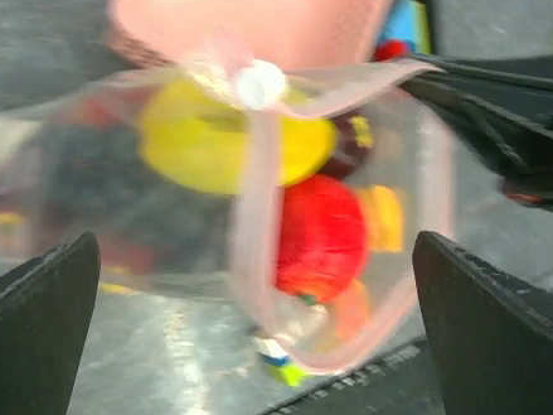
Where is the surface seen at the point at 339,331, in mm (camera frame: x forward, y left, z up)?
(270, -30, -60)

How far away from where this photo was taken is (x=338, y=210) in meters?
0.28

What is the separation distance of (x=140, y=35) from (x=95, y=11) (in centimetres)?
9.8

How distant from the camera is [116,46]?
1.481 feet

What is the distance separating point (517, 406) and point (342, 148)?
7.80 inches

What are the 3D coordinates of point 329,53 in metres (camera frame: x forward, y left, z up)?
(0.549, -0.054, 0.157)

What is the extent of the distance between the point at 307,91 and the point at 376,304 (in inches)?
4.64

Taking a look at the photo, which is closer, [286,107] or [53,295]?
[53,295]

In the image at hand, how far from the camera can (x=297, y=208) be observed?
272mm

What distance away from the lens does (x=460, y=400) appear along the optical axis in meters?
0.12

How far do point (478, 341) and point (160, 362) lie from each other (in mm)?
401

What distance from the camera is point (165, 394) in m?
0.47

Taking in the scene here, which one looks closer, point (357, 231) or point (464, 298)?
point (464, 298)

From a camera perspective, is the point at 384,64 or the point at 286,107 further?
the point at 384,64

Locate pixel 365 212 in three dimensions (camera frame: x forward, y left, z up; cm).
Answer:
(29.1, -4.7, -0.2)

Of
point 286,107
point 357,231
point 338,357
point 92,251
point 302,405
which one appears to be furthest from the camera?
point 302,405

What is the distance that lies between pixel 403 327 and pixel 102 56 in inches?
16.26

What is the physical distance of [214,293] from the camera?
0.24m

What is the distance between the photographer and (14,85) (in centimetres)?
42.6

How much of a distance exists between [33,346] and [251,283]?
0.12 meters

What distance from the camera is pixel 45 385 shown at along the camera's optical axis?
113mm

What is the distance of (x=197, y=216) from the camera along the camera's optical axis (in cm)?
23.9

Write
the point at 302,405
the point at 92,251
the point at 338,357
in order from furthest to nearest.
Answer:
the point at 302,405
the point at 338,357
the point at 92,251
